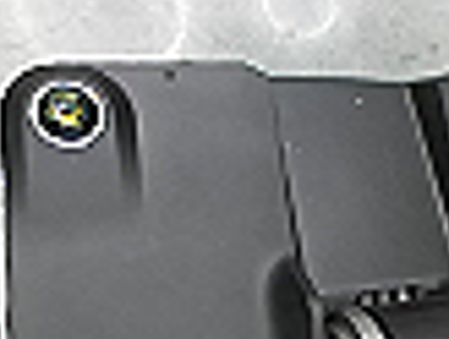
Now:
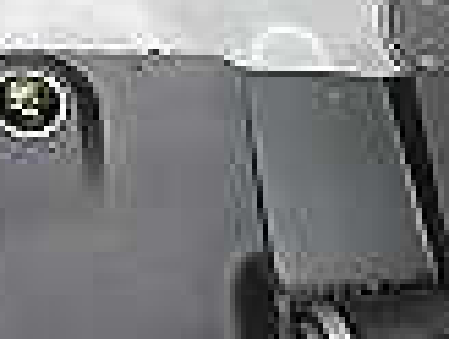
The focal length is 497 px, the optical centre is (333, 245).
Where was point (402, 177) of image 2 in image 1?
[430, 187]
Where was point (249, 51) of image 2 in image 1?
[272, 59]
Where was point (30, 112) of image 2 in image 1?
[70, 122]
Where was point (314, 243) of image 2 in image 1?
[343, 248]
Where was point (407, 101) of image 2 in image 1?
[433, 108]
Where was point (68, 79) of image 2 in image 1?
[106, 90]
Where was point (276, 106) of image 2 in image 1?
[302, 112]
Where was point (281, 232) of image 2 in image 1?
[312, 238]
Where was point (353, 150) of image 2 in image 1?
[379, 156]
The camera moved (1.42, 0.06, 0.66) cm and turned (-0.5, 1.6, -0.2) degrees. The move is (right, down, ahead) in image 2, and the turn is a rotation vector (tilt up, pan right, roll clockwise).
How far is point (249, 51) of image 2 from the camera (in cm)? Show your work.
Same point in image 1: (272, 59)
Lens distortion: small
Without the rotation = (272, 59) rotated by (0.5, -1.6, 0.2) degrees = (258, 53)
Parallax in x = 258 - 249 = 9 px, too small to triangulate
Depth by eye: about 77.4 cm
